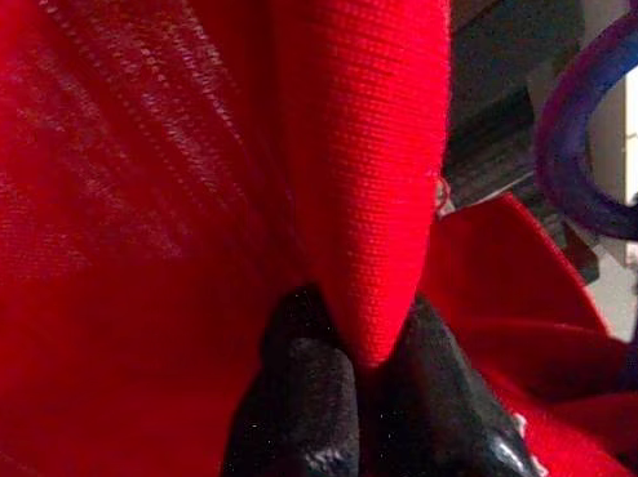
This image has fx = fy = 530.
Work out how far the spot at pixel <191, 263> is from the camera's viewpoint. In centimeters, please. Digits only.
9.3
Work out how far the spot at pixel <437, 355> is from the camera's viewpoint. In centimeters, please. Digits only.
6.5
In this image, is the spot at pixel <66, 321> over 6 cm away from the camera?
yes
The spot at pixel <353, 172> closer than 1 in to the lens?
no
